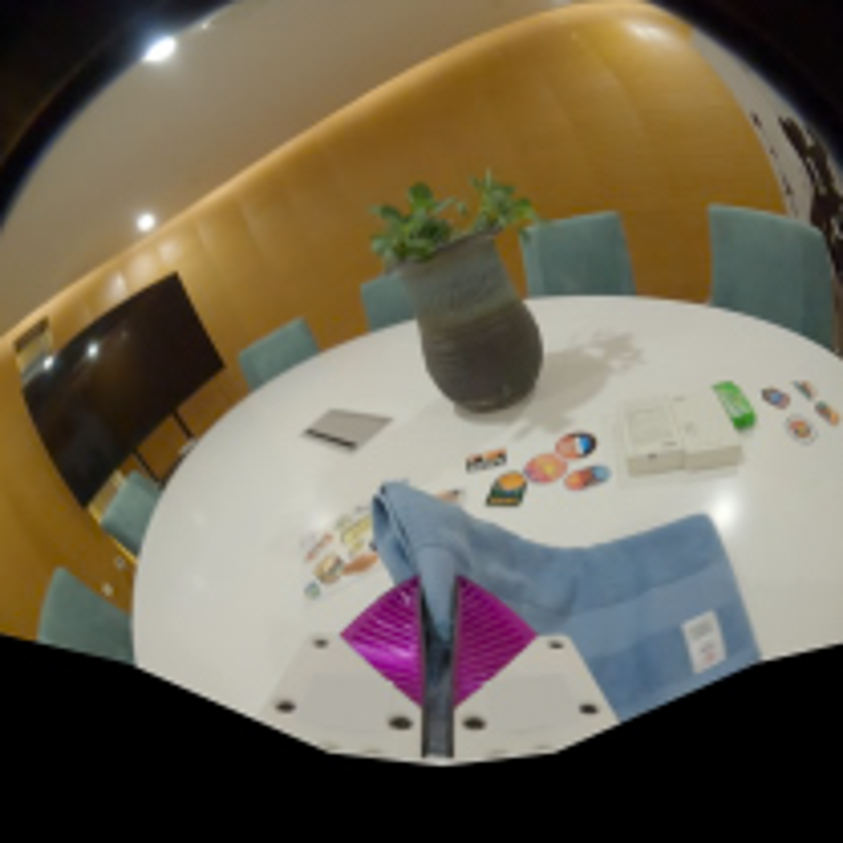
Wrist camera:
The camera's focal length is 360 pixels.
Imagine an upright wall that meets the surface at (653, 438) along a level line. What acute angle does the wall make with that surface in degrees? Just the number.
90
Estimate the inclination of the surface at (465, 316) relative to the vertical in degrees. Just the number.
9
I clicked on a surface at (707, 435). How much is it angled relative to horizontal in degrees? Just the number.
1
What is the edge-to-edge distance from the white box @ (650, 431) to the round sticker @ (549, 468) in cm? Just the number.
8
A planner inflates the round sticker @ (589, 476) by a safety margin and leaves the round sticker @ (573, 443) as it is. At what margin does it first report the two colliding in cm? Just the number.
3
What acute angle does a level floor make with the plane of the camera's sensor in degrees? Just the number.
64
